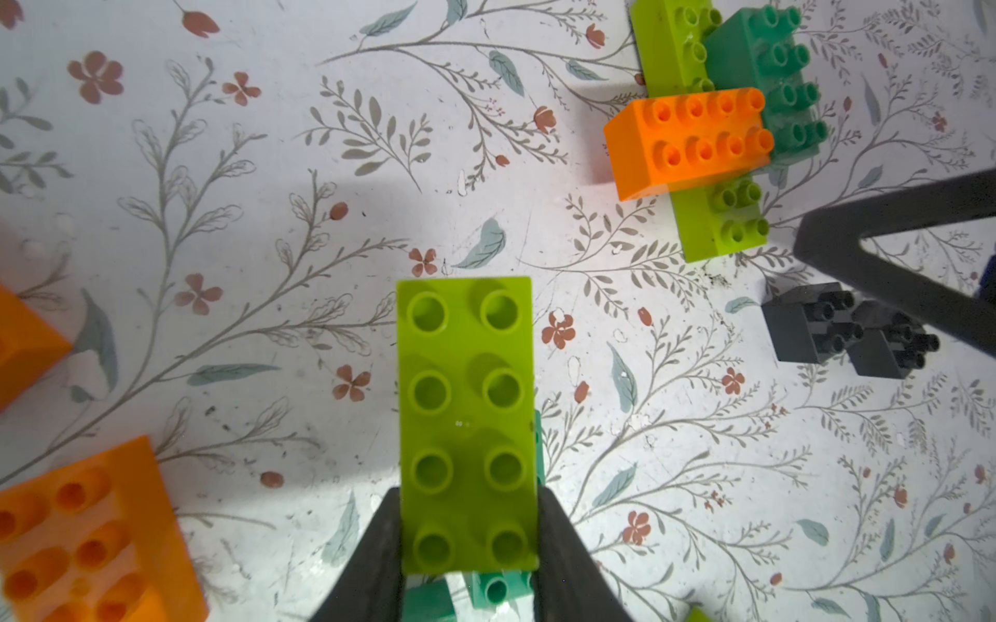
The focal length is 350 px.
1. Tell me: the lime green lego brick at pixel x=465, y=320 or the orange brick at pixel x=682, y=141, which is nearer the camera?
the lime green lego brick
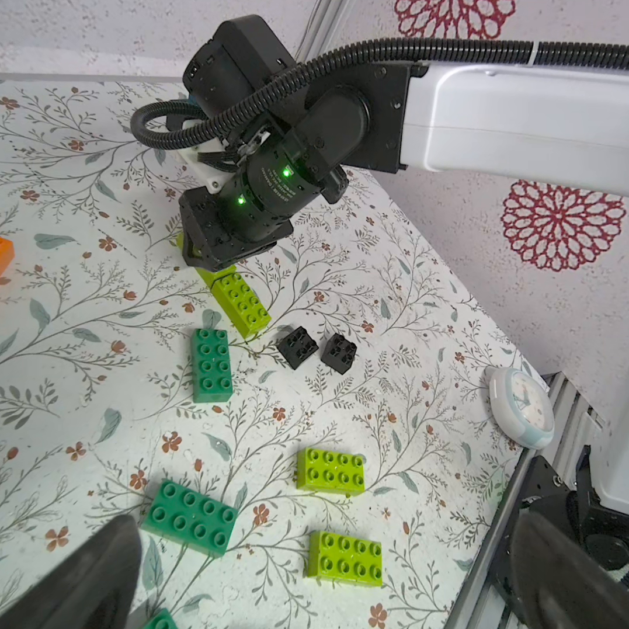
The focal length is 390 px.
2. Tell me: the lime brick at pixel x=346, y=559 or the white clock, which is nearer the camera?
the lime brick
